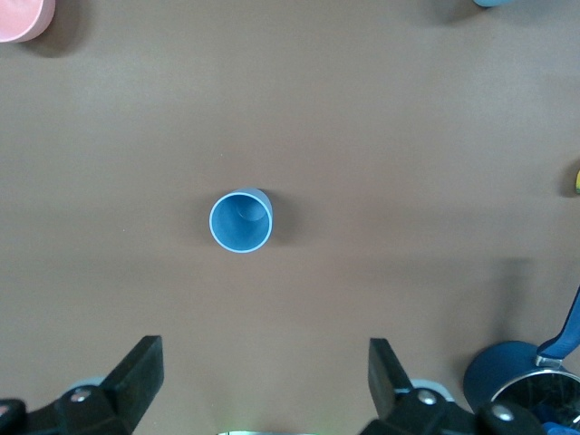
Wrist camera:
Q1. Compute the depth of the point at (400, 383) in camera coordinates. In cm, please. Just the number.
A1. 11.4

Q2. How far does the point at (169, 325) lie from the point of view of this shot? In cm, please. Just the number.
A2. 59.8

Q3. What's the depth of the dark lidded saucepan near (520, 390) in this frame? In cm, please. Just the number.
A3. 50.4

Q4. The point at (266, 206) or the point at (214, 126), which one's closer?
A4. point at (266, 206)

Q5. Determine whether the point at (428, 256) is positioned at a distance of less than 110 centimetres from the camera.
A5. Yes

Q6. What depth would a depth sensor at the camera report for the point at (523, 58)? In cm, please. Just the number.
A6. 48.0

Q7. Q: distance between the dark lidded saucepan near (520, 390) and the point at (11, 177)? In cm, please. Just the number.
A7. 83.2

